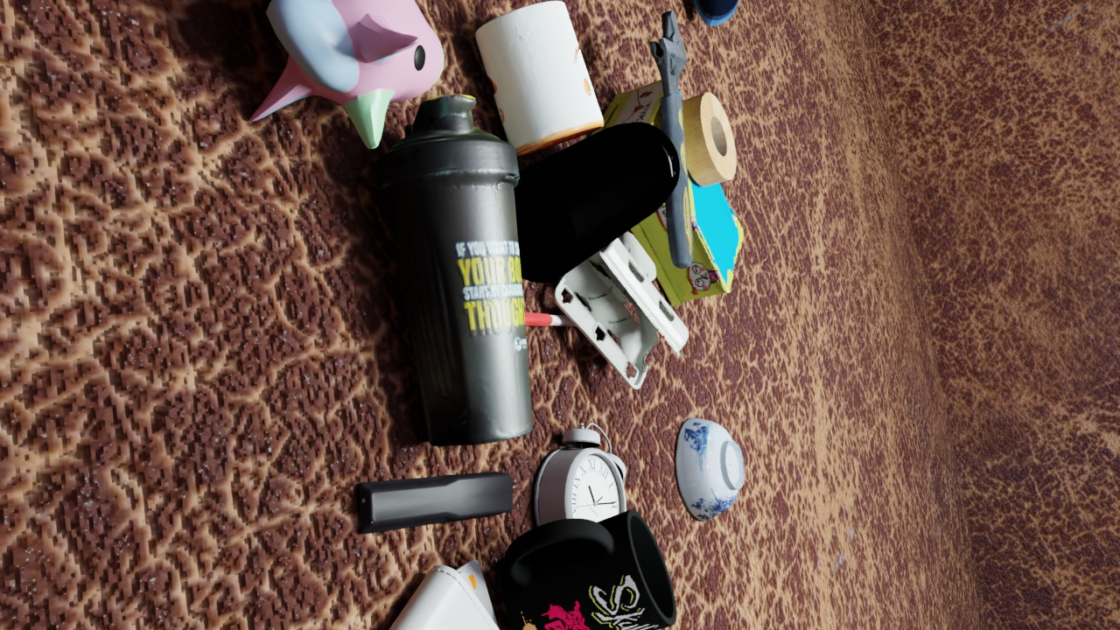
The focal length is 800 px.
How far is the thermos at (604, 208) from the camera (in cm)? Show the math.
Edges: (519, 250), (671, 141)
Real size across the line of sight ≈ 15.6 cm
Size in the image = √((671 - 519)² + (250 - 141)²) = 187 px
Distance = focal length × real size / size in the image = 800 × 15.6 / 187 = 66.7 cm
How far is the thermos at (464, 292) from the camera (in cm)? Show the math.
Edges: (435, 97), (493, 441)
Real size across the line of sight ≈ 23.5 cm
Size in the image = √((493 - 435)² + (441 - 97)²) = 349 px
Distance = focal length × real size / size in the image = 800 × 23.5 / 349 = 53.9 cm
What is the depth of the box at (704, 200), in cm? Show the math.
Edges: (656, 81), (712, 296)
Real size across the line of sight ≈ 24.2 cm
Size in the image = √((712 - 656)² + (296 - 81)²) = 222 px
Distance = focal length × real size / size in the image = 800 × 24.2 / 222 = 87.2 cm
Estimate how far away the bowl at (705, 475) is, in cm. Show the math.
Edges: (704, 419), (704, 521)
Real size across the line of sight ≈ 11.2 cm
Size in the image = 521 - 419 = 102 px
Distance = focal length × real size / size in the image = 800 × 11.2 / 102 = 87.8 cm
